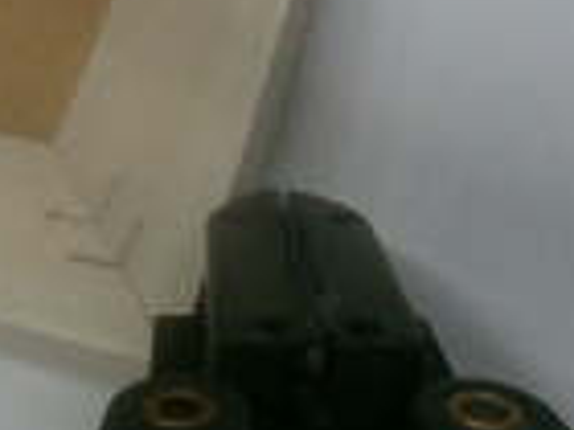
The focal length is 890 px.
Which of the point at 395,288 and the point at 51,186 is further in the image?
the point at 51,186

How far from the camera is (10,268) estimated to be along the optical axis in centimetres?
9.8

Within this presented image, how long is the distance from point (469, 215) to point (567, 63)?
0.028 metres

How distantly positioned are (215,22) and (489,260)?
4.8 centimetres

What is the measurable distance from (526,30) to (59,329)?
0.269ft

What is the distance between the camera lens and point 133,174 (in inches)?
4.27

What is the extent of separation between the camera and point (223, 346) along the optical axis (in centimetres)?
7.5

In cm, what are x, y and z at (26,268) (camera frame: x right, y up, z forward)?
(-2.9, -0.6, 9.8)

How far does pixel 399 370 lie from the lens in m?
0.075

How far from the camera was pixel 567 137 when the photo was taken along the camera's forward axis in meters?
0.127

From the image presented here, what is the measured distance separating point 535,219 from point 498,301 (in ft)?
0.042

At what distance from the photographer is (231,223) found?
93mm

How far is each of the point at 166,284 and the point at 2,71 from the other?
0.160 ft

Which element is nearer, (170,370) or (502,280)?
(170,370)

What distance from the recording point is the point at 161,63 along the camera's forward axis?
0.392ft

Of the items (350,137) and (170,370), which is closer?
(170,370)

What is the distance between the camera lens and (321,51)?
0.124 m

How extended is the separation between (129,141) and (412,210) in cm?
3.9

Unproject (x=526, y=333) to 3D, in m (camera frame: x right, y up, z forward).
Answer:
(0.029, -0.015, 0.114)

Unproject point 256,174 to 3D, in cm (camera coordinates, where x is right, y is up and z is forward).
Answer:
(-0.4, 0.5, 10.8)

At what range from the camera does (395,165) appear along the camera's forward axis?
4.93 inches
